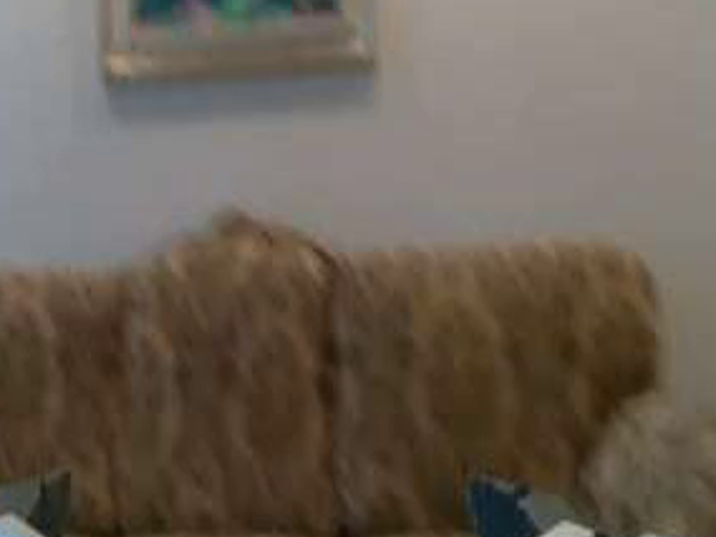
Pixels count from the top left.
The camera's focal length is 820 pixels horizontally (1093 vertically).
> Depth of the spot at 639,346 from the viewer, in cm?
200.4 cm
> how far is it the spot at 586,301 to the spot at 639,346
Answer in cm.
13.7 cm
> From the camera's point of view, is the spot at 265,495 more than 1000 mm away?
Yes
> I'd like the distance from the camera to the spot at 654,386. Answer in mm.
2016 mm
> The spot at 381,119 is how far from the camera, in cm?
232.7 cm
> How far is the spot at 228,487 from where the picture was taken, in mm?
1923 mm
